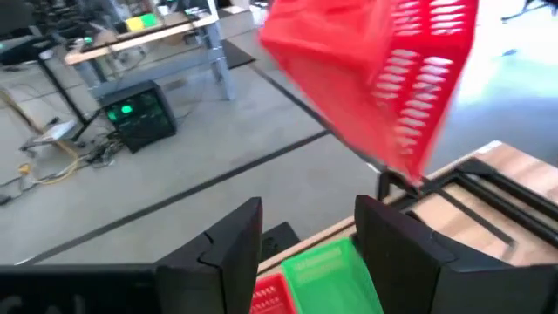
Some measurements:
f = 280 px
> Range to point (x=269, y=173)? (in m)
2.05
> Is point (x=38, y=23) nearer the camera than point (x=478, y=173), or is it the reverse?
point (x=478, y=173)
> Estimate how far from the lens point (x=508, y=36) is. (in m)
3.15
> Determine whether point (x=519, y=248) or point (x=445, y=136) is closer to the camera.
point (x=519, y=248)
